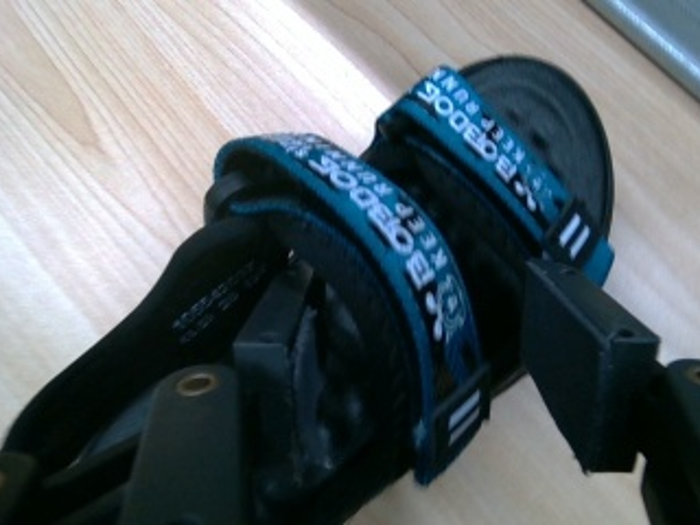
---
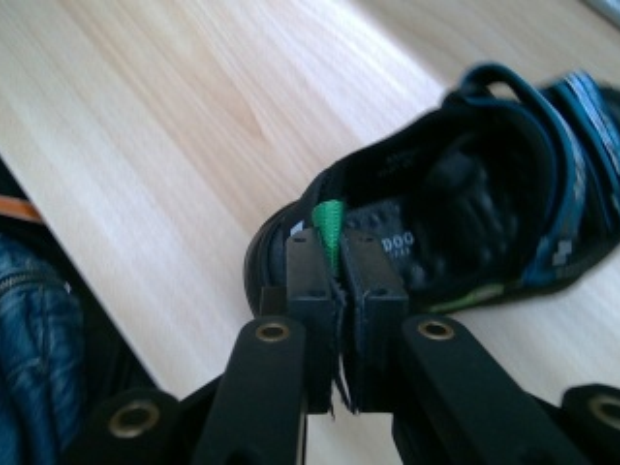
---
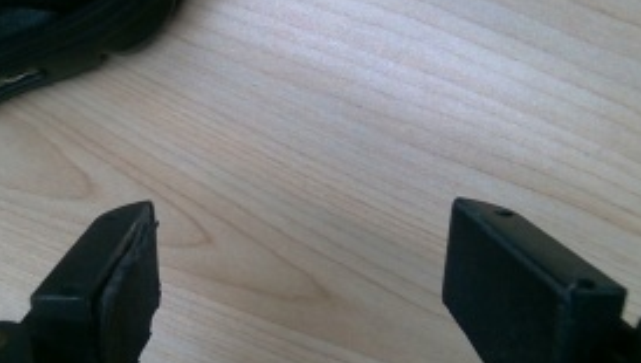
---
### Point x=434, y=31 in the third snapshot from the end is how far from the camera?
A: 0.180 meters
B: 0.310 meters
A

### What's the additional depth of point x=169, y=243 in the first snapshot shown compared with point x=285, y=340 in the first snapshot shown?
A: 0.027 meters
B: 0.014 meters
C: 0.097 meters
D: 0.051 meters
C

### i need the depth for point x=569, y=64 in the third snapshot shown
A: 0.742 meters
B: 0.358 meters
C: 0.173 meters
C

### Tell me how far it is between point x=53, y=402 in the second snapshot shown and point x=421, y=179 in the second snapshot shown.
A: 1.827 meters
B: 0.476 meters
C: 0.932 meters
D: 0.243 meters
D

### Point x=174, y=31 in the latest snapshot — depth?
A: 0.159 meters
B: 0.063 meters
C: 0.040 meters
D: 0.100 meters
A

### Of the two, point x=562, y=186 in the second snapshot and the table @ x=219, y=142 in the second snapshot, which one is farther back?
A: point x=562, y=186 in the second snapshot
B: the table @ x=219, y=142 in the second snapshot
B

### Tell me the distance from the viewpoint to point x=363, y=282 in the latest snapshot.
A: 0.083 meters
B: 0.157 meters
B

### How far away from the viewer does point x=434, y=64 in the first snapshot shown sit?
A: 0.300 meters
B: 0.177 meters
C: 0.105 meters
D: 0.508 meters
B

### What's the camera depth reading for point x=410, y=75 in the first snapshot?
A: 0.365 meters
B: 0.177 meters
B

